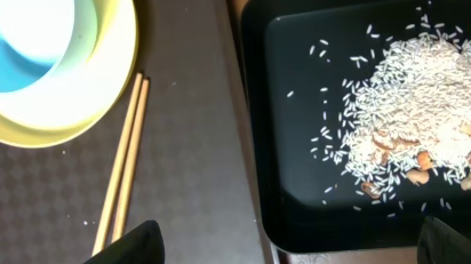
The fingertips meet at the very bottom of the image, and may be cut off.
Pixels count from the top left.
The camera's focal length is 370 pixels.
fingers to the light blue bowl seen at (x=6, y=1) how far
Reply in plain English.
Answer: Straight-line range from the fingertips to the light blue bowl seen at (x=6, y=1): 353mm.
